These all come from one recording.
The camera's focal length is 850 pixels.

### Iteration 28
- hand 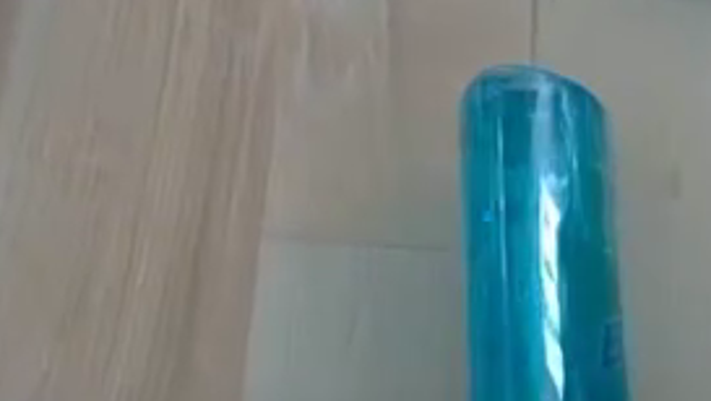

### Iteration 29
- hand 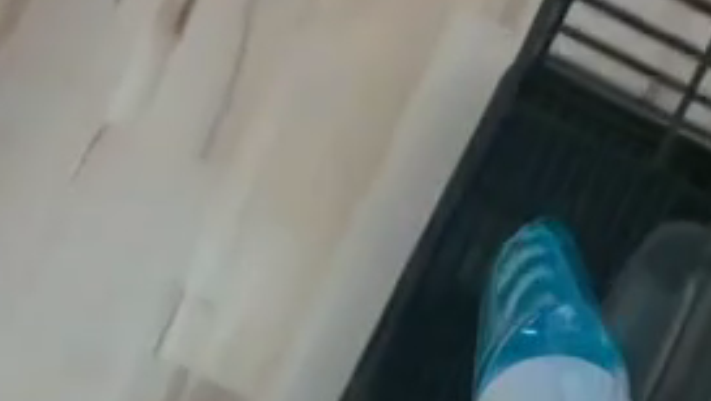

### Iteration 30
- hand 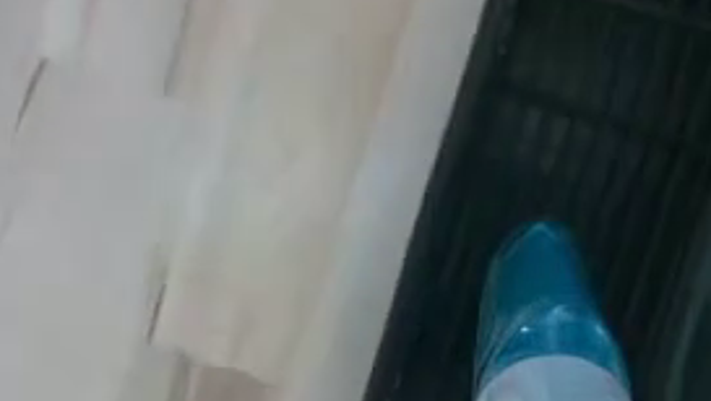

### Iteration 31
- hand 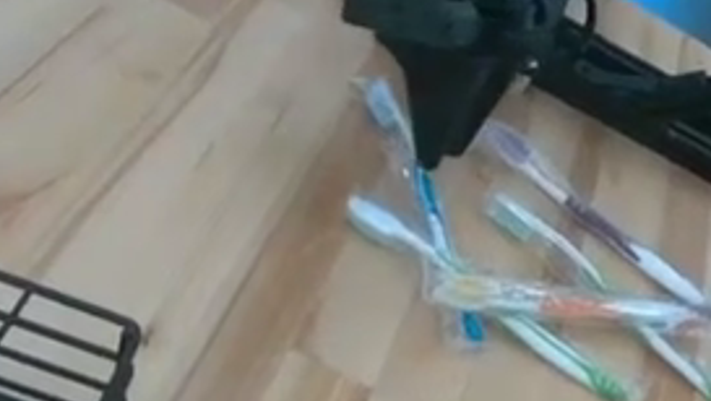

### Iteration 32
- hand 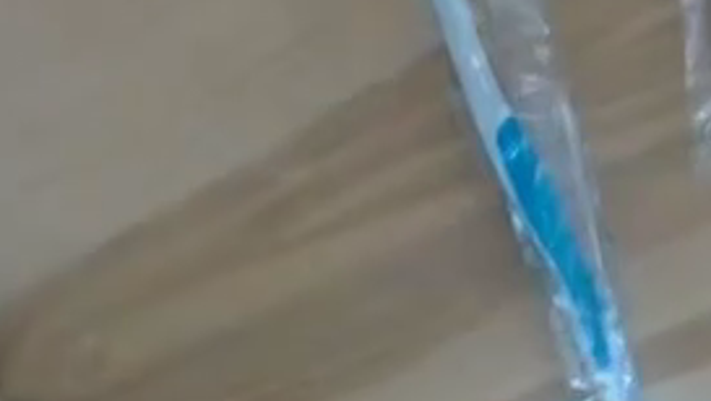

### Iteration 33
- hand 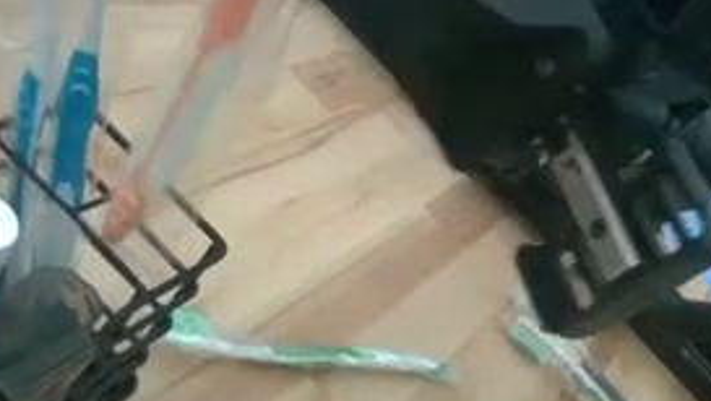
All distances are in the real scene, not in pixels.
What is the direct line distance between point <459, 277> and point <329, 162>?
4.4 in
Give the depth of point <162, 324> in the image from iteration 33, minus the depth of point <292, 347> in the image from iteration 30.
3.9 in
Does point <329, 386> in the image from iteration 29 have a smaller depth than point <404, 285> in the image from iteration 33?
Yes
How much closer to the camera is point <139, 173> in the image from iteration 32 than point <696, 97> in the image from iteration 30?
1.7 in
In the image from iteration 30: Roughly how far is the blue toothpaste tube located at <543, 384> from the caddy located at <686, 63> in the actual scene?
5.4 in
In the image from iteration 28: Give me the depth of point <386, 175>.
5.5 in
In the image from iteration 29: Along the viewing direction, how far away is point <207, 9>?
11.7 in
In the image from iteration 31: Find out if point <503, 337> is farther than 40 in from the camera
No
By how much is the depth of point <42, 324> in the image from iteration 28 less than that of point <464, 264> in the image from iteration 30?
3.3 in
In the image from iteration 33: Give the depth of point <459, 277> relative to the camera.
21.7 in
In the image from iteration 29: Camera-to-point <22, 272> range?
11.3 in
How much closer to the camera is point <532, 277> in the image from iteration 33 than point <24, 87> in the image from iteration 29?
2.3 in
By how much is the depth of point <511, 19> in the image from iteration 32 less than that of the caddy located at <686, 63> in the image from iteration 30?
2.1 in
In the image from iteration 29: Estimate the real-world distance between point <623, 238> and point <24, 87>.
7.9 in
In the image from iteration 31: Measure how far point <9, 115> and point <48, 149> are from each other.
1.1 in
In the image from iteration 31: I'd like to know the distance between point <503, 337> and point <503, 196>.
4.0 in
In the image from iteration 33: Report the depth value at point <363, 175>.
22.2 in
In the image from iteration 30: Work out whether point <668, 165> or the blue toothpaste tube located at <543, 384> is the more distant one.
Point <668, 165>
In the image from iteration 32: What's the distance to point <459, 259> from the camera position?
6.9 in
